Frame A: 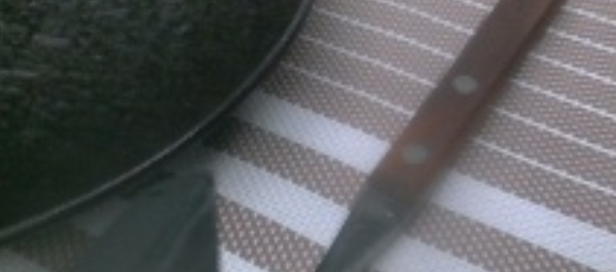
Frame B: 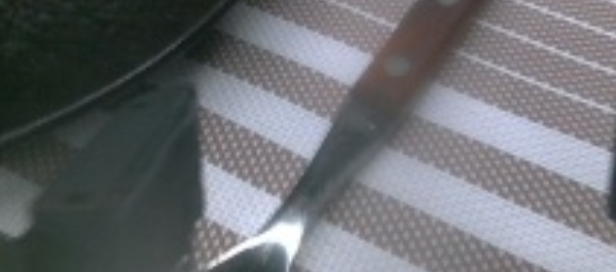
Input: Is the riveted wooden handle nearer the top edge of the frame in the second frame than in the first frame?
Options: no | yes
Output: yes
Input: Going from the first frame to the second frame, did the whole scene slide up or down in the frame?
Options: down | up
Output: up
